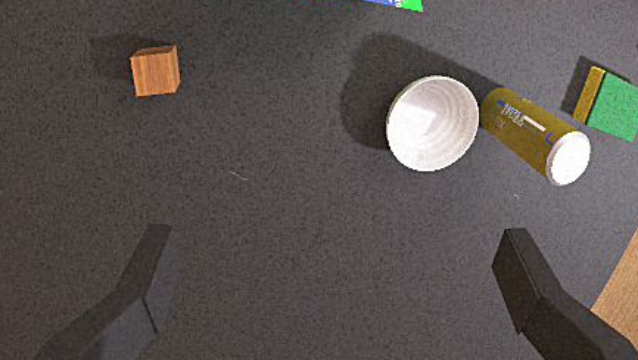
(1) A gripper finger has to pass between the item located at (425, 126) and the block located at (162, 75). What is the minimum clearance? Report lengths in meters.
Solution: 0.20 m.
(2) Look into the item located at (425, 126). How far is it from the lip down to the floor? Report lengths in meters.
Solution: 0.03 m.
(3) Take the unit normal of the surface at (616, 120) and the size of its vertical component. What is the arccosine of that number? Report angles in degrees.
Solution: 0 deg.
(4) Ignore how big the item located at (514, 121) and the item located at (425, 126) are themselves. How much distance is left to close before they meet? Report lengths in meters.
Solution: 0.02 m.
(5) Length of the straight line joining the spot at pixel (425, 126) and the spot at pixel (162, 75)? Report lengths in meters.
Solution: 0.27 m.
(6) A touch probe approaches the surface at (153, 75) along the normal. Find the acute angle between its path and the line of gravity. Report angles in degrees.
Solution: 0 deg.
